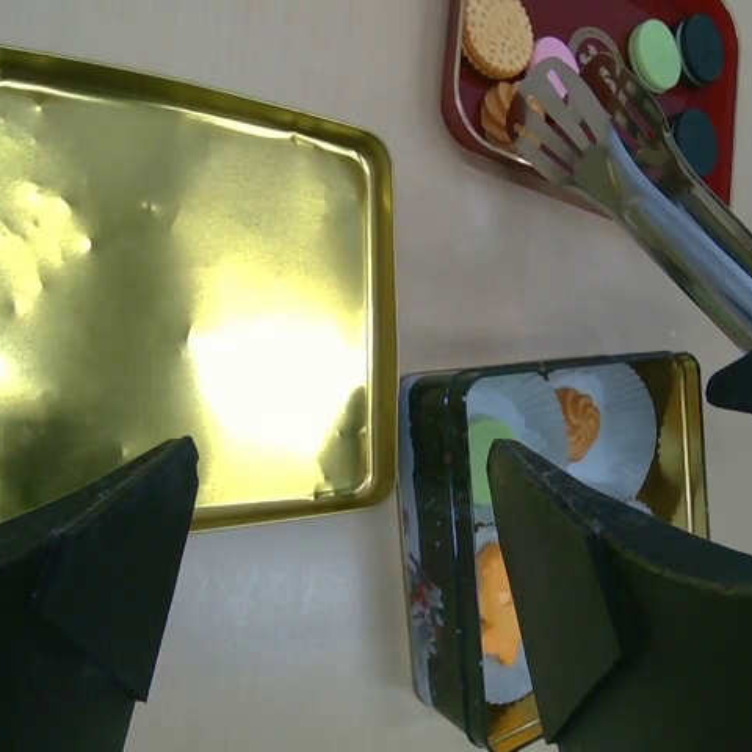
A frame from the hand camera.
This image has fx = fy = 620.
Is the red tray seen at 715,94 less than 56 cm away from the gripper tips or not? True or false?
true
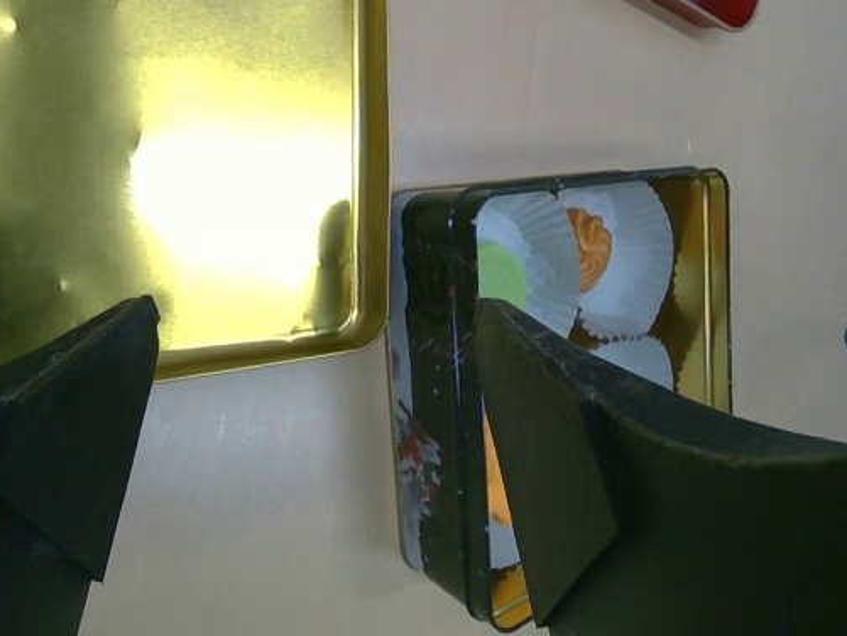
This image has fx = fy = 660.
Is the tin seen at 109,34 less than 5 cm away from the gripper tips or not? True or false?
false
